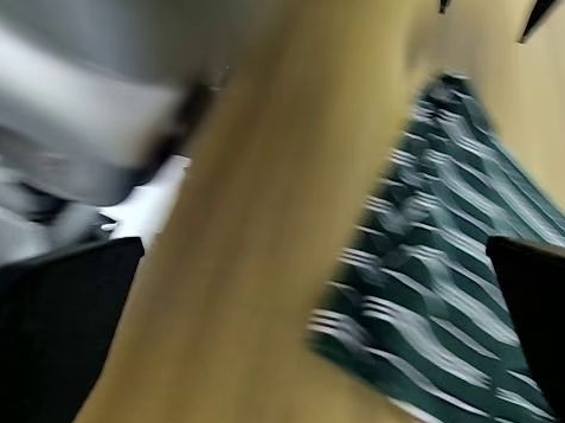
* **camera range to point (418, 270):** 21.2 cm.
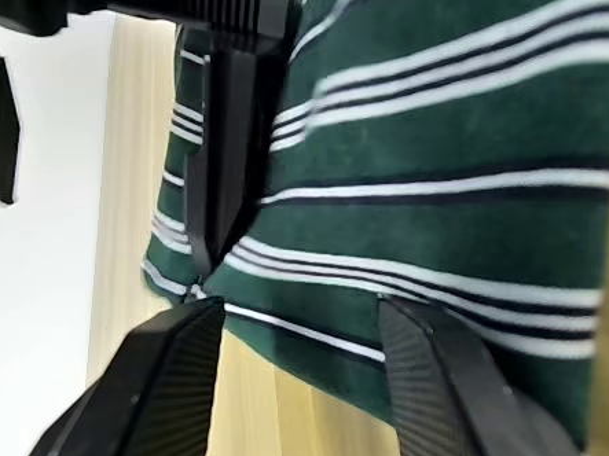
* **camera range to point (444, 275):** 8.9 cm.
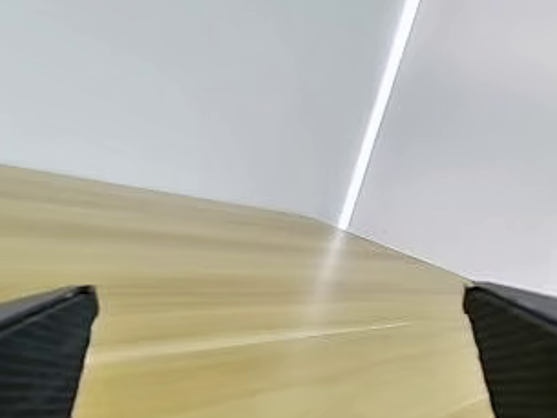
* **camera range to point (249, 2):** 74.3 cm.
